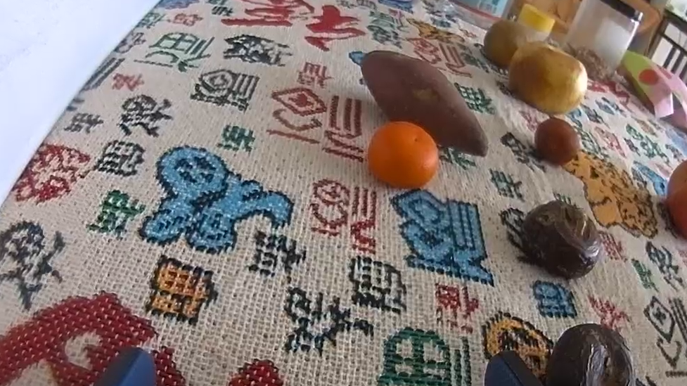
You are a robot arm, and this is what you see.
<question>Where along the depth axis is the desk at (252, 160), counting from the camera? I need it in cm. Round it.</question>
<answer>Close to 19 centimetres.</answer>
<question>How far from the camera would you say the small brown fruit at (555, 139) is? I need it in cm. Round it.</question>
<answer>It's roughly 24 centimetres from the lens.</answer>
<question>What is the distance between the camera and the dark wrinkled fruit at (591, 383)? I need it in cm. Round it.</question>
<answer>Around 11 centimetres.</answer>
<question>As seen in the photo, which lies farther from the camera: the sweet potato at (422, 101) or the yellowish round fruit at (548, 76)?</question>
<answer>The yellowish round fruit, by depth.</answer>
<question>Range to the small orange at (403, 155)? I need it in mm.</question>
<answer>181 millimetres or so.</answer>
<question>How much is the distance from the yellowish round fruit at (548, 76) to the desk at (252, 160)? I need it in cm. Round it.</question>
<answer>My estimate is 24 centimetres.</answer>
